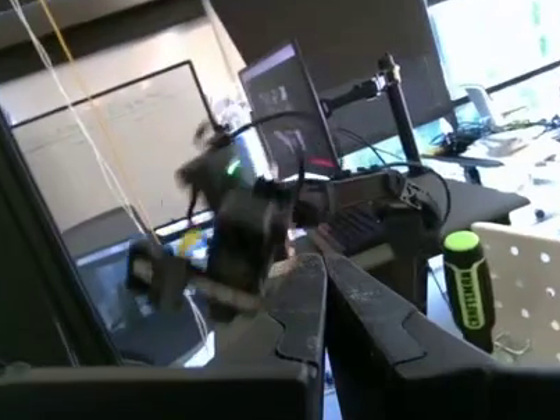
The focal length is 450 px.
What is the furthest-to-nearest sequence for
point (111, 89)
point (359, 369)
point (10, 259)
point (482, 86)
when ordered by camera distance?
point (482, 86) > point (111, 89) > point (10, 259) > point (359, 369)

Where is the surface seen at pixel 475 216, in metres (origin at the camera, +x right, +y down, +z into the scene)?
(0.443, 0.014, 1.010)

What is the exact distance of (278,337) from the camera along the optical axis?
0.066 metres

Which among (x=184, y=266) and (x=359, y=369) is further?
(x=184, y=266)

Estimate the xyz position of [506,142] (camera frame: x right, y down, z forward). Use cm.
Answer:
(113.1, -33.7, 221.3)

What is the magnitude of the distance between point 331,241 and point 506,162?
1.283 metres

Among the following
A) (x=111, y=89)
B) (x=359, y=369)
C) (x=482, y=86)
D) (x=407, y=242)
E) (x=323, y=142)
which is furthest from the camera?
(x=482, y=86)

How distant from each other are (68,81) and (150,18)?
0.669 metres

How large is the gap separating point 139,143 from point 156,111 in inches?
8.34

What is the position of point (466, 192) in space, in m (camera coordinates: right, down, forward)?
(0.489, -0.046, 1.172)

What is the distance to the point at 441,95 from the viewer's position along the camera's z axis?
3429 mm

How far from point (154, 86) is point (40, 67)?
0.832m

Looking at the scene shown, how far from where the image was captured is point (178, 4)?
2.942 metres

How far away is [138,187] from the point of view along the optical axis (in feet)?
8.694

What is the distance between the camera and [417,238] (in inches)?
24.08

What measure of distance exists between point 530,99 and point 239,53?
2.273 m

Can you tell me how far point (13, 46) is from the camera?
274.3 centimetres

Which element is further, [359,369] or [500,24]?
[500,24]

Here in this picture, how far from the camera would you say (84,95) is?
2783 mm

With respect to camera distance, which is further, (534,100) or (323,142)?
(534,100)

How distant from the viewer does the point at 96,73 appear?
2.878 meters

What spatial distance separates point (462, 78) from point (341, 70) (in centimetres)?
98.6

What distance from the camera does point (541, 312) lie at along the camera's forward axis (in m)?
0.310
